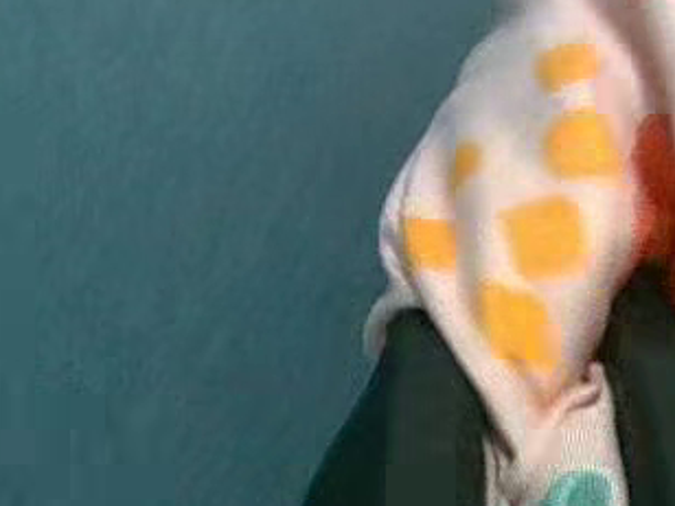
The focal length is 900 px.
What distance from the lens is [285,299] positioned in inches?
9.34

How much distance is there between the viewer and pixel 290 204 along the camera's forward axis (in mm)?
243

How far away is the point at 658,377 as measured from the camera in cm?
7.5

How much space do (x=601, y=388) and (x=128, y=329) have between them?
140mm

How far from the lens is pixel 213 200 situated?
223 mm

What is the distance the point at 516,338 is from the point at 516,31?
4.0cm

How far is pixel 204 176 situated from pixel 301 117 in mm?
39

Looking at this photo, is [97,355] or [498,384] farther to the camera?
[97,355]

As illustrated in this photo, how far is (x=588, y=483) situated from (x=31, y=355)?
13.7 cm

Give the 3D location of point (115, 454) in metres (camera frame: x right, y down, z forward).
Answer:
(-0.045, 0.041, 0.198)

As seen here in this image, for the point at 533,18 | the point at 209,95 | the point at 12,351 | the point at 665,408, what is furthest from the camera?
the point at 209,95

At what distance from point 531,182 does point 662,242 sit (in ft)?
0.046

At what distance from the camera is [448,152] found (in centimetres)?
9.7

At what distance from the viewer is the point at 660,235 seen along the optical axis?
0.084 meters

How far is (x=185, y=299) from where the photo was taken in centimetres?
21.4

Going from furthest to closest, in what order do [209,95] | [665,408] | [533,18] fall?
[209,95], [533,18], [665,408]

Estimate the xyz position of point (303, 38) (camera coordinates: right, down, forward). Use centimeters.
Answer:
(-1.0, -6.1, 25.5)

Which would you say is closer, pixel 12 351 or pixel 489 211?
pixel 489 211

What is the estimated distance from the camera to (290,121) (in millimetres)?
247

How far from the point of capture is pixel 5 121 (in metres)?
0.188

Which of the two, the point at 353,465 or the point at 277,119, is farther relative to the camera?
the point at 277,119

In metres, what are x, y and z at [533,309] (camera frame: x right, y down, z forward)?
(0.018, 0.005, 0.081)

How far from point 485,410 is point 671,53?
3.9 cm
